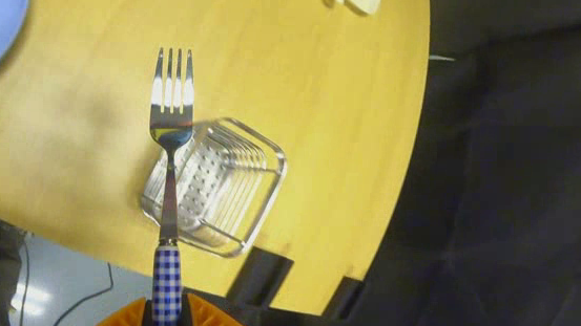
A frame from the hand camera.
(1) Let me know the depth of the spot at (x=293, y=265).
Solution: 41.5 centimeters
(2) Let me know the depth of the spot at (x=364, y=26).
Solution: 48.8 centimeters
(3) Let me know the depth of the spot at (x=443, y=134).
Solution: 72.2 centimeters
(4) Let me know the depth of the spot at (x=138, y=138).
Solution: 29.7 centimeters
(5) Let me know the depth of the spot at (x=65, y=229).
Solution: 25.6 centimeters
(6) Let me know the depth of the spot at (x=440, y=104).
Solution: 73.3 centimeters
